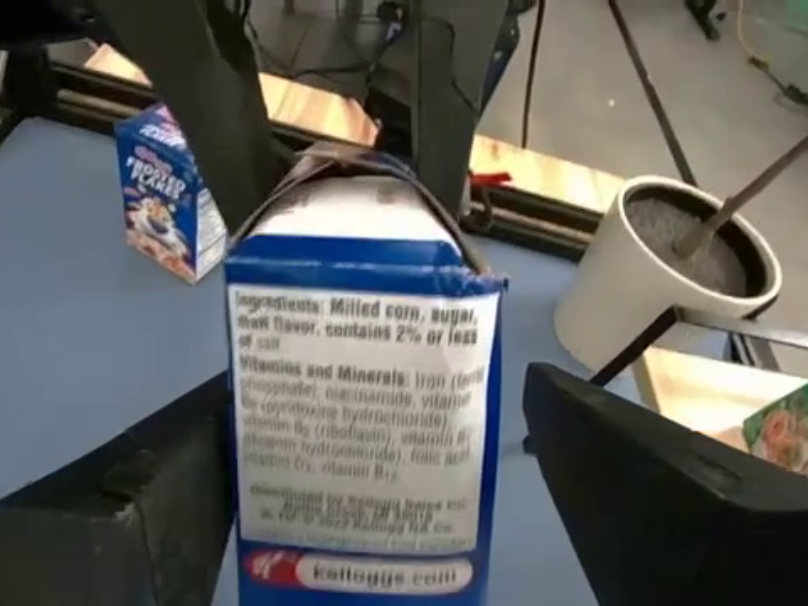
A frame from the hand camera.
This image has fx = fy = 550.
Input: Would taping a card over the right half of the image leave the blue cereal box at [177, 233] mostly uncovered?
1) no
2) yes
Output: 2
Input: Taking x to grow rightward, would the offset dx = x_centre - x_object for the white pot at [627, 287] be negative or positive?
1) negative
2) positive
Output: 1
